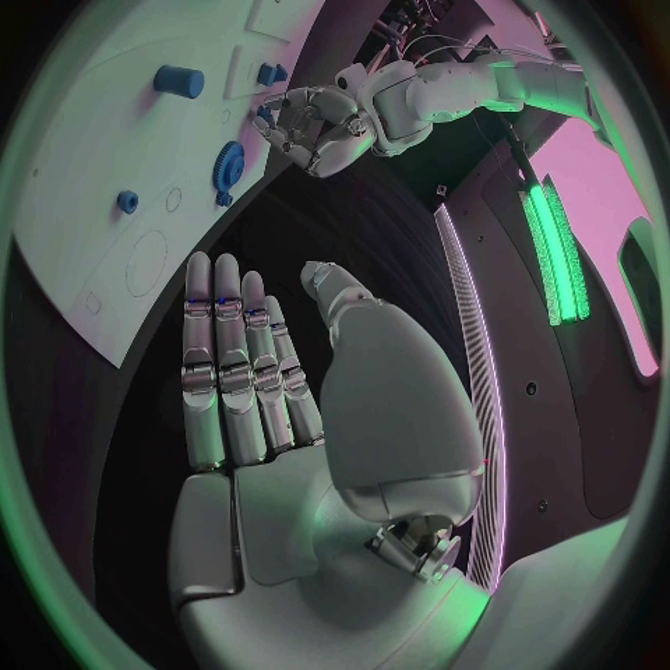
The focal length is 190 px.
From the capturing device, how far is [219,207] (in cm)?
24.9

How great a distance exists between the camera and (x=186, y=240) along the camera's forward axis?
0.663ft

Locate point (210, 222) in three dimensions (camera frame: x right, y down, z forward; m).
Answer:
(-0.190, -0.142, 0.241)

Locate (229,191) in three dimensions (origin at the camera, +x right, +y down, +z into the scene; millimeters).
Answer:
(-171, -194, 257)

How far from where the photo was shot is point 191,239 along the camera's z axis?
0.213 m

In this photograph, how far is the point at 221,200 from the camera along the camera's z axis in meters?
0.225

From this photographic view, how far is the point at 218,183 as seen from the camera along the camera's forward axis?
0.195m

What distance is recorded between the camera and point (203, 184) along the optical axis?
179 mm

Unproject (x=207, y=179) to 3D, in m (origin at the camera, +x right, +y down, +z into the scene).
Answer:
(-0.160, -0.162, 0.181)

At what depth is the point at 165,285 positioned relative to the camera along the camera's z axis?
0.673ft

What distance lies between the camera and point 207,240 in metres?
0.291

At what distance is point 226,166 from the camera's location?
0.192m
